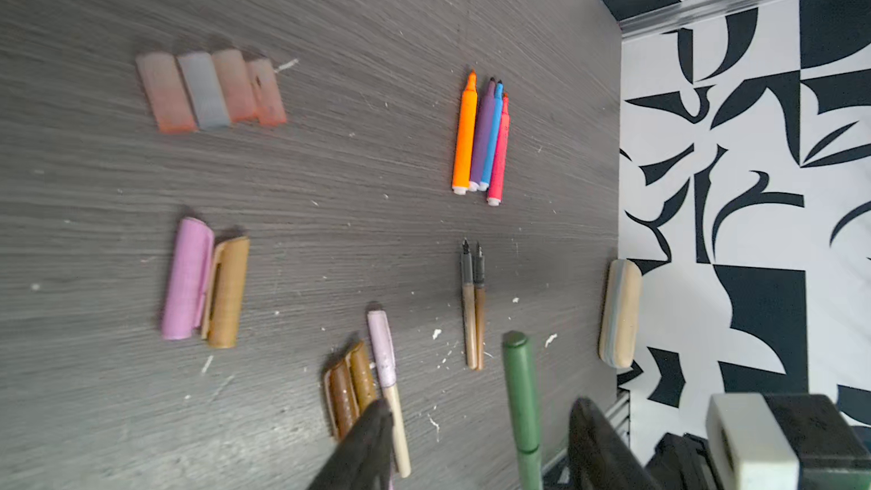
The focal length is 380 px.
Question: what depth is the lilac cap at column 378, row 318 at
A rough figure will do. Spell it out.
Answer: twenty-nine centimetres

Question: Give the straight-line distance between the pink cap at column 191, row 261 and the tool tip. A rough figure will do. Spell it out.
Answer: nineteen centimetres

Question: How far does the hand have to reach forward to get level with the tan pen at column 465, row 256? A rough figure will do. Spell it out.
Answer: twenty-six centimetres

